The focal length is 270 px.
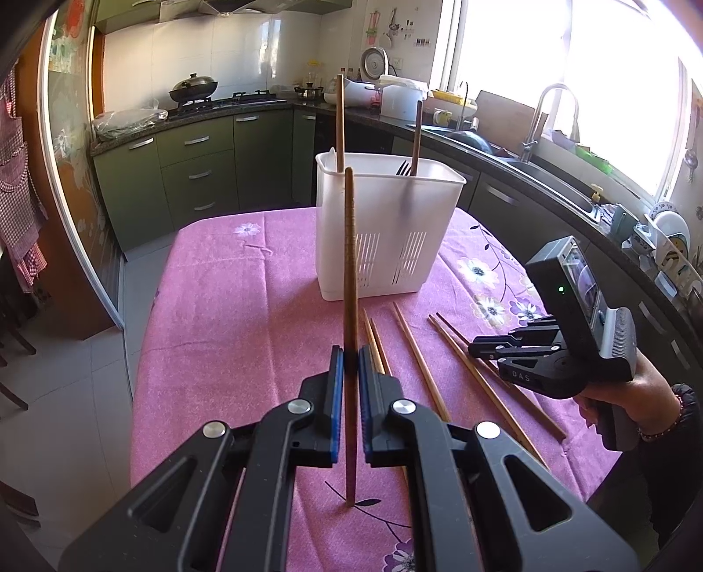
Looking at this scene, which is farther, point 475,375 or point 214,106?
point 214,106

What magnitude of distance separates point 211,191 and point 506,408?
178.0cm

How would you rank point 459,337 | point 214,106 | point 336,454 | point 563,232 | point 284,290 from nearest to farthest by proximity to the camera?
point 336,454 → point 459,337 → point 284,290 → point 563,232 → point 214,106

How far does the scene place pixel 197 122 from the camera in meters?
1.12

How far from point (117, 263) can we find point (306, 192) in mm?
1324

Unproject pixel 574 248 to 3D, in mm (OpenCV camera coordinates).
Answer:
(189, -34, 166)

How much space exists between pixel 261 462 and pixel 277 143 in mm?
1829

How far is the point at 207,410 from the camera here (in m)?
0.20

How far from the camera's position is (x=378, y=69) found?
1192 mm

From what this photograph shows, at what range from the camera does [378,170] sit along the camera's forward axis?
26.5 cm

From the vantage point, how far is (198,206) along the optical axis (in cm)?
148.0

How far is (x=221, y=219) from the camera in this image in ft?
1.42

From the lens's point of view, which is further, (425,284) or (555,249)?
(425,284)

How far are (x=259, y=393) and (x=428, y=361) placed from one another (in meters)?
0.17

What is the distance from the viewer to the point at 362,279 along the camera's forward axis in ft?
0.99

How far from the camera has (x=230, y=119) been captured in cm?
123.7

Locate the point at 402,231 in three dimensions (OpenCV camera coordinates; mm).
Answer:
(53, -57, 263)
